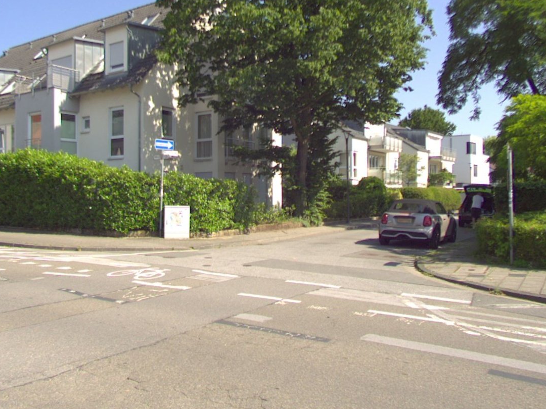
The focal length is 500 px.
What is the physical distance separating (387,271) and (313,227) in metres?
11.7

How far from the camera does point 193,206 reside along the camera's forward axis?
16.2 metres

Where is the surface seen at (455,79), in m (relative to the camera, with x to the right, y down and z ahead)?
(9.60, -6.49, 27.50)

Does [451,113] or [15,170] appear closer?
[15,170]

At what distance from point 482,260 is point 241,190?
28.3 ft

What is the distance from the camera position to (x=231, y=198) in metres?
17.6

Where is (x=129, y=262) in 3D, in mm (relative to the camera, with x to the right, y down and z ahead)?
(-3209, 1272, 11079)

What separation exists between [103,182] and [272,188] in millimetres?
13598

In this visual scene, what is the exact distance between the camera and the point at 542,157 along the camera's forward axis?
47.0 feet

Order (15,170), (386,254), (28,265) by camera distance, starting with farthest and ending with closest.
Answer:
(15,170), (386,254), (28,265)

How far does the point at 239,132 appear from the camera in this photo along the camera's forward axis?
1012 inches

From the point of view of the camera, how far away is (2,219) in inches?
744

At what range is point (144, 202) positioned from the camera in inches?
623

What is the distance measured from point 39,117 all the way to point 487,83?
79.9 feet

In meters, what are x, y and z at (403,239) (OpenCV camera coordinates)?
(3.87, 1.00, 15.55)

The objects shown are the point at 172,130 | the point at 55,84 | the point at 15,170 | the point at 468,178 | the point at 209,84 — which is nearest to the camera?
the point at 15,170

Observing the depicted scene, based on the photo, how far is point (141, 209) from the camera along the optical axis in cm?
1585

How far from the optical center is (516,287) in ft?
28.8

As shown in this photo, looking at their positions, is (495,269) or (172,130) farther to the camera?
(172,130)

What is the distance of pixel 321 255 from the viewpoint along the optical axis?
13803 millimetres

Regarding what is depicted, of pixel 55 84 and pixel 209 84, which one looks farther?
pixel 55 84

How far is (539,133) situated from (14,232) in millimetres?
17389

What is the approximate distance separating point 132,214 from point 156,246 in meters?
1.90
